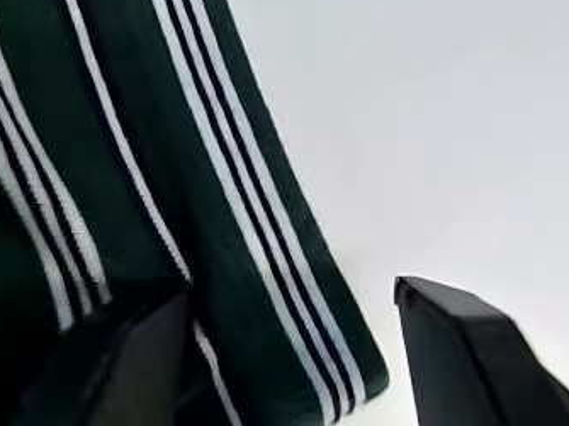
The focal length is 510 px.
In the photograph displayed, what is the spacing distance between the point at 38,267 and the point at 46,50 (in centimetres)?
4.1

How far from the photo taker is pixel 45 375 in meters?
0.065

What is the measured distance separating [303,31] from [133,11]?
1.53 inches

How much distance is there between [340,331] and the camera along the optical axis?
107mm

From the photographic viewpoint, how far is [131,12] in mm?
107

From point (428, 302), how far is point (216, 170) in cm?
5.1

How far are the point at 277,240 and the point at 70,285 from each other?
0.040 meters

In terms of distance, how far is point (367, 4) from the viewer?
5.21 inches

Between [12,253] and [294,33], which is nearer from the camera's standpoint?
[12,253]

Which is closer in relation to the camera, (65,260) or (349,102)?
(65,260)

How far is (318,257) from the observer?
0.359 ft

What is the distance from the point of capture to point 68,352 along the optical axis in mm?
69

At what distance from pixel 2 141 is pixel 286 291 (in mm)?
58

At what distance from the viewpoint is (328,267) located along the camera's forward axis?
0.109 meters

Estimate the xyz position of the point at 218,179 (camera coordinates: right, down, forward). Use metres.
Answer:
(-0.014, -0.007, 0.107)

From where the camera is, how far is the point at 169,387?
8.6 cm

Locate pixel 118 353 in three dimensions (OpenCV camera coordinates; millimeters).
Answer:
(-22, 19, 69)

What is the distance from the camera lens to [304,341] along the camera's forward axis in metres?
0.105

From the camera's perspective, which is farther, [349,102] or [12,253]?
[349,102]

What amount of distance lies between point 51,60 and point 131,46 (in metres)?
0.015

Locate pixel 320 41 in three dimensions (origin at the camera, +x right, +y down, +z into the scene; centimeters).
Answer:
(0.9, -4.1, 12.5)
